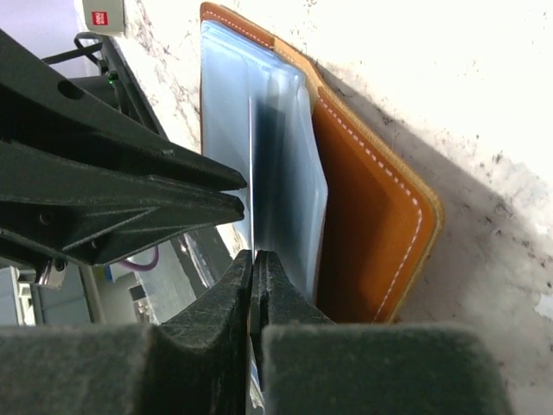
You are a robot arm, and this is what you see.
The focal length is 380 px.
the spot at 524,288 distance from lens ... 8 cm
shallower of the spot at 142,241 and the spot at 511,162 ... the spot at 511,162
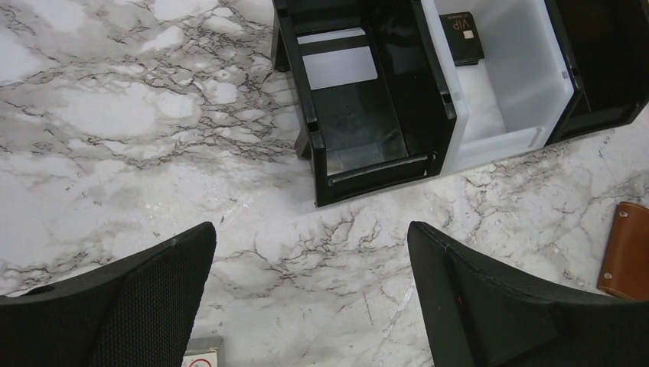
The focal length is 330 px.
the spot at 94,190 distance from lens ... 28 cm
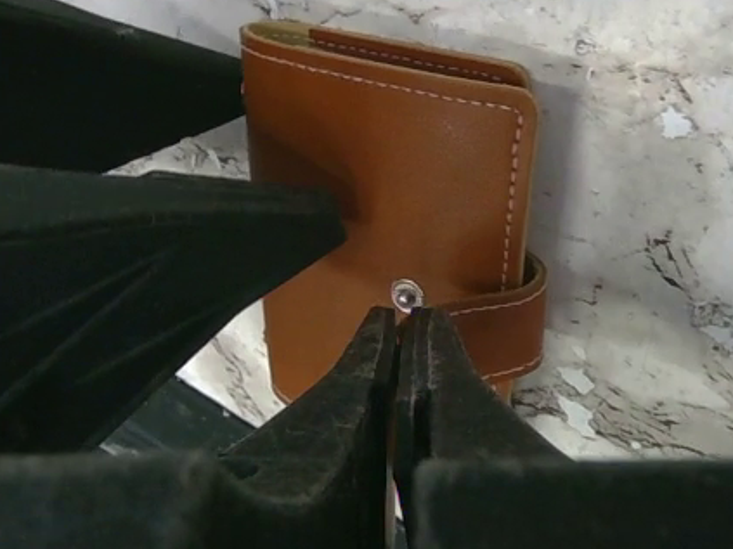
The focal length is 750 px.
the spot at 291,200 distance from lens ... 15 cm
